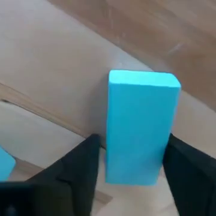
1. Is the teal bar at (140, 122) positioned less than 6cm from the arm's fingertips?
yes
